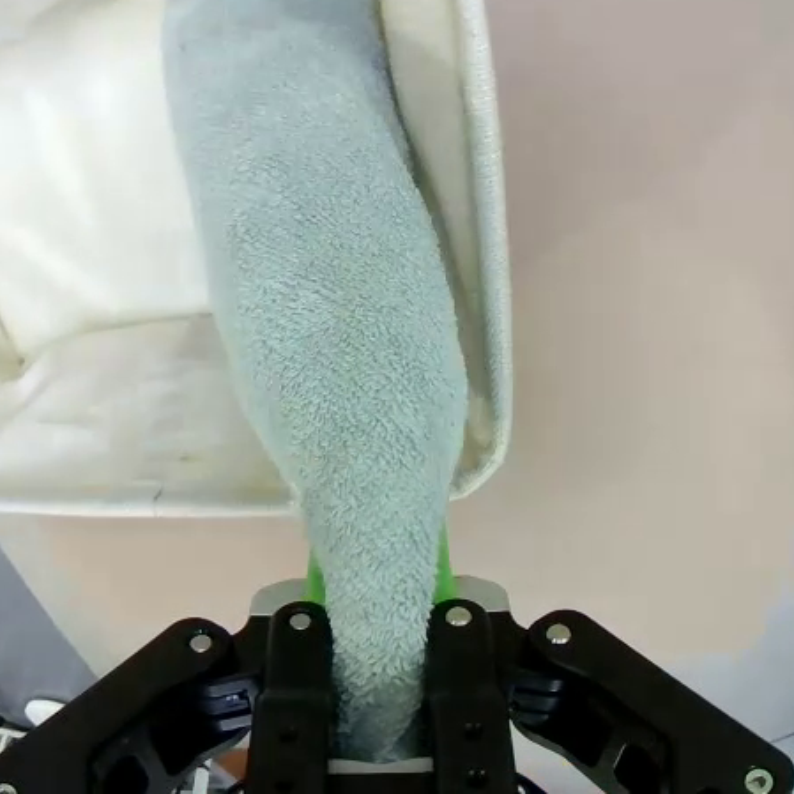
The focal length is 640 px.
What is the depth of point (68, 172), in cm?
28.8
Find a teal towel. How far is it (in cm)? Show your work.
Pixel: (331, 294)
Edges: (236, 378), (455, 323)
Apparent size = √((455 − 236)² + (378 − 323)²) = 226 px
True size ≈ 5.2 cm
Depth = focal length × true size / apparent size = 640 × 5.2 / 226 = 14.7 cm
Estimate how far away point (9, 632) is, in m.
2.06
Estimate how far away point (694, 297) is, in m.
0.33
